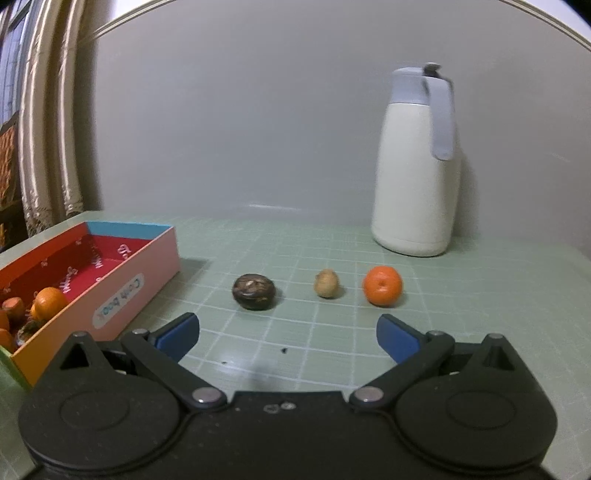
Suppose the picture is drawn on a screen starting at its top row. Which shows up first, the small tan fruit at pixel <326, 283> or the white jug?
The white jug
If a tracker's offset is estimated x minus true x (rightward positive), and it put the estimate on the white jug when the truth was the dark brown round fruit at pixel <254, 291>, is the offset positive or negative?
Positive
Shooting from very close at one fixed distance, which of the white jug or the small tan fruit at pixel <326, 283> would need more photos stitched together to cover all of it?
The white jug
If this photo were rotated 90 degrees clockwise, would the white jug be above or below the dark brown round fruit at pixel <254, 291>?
Below
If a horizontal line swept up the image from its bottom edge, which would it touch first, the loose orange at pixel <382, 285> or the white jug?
The loose orange
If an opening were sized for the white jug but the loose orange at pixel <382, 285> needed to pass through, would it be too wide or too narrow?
Too wide
